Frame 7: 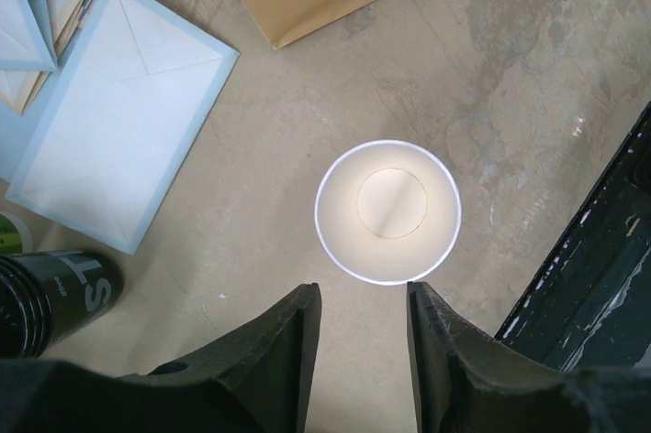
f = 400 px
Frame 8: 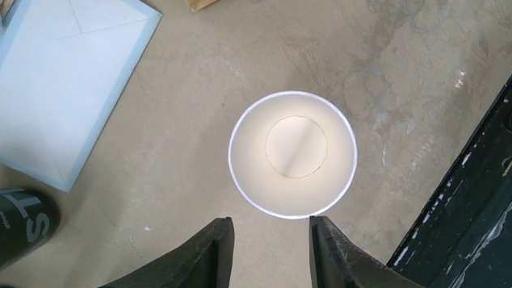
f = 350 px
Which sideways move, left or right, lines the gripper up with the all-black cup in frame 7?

left

